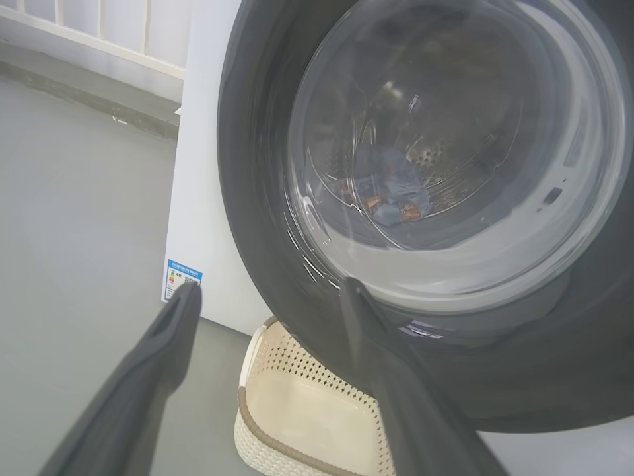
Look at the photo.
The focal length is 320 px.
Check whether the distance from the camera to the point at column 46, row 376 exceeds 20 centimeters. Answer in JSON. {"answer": true}
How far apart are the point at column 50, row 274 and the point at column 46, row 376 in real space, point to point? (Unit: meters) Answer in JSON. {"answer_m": 0.238}
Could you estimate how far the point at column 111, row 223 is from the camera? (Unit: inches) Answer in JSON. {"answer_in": 30.3}
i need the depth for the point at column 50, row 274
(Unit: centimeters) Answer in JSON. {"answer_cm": 58.8}
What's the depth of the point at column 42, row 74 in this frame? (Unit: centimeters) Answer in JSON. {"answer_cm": 112.6}
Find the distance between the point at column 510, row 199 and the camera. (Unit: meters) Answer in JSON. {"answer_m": 0.453}
